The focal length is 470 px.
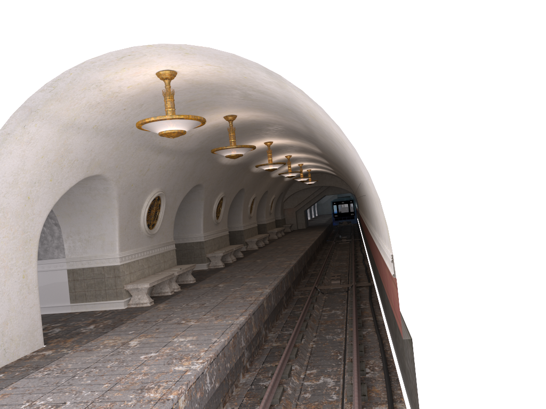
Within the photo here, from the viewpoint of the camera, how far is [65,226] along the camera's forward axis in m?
10.6

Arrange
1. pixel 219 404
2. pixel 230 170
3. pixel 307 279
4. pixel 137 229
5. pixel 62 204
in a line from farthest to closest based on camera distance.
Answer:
pixel 307 279, pixel 230 170, pixel 137 229, pixel 62 204, pixel 219 404

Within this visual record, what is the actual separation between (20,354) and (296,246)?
15341mm

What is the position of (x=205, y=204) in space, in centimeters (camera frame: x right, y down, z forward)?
(-234, -1, 1629)

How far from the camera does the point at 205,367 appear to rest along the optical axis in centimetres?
604

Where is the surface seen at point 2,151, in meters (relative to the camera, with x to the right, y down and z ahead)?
(-3.63, -0.71, 6.34)

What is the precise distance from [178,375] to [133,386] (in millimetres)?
522

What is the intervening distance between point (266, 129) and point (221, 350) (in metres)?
7.22

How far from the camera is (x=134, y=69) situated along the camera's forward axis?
6521 millimetres

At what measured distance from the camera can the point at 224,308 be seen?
9.40 meters

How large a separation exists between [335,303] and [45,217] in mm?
8788

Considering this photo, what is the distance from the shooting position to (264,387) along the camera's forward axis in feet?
25.3

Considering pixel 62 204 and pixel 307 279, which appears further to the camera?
pixel 307 279

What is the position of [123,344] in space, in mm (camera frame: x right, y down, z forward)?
(-2330, 2189, 7367)

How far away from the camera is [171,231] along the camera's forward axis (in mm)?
13577

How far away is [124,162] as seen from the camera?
9.57m

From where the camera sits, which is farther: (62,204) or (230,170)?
(230,170)

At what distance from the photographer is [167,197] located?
1279 centimetres

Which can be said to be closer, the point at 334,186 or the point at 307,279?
the point at 307,279

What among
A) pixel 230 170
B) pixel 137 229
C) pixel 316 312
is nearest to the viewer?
pixel 137 229

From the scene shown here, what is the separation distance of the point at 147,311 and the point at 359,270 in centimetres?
1128

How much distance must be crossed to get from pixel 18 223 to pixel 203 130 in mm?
4983

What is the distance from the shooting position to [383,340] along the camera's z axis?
959 cm
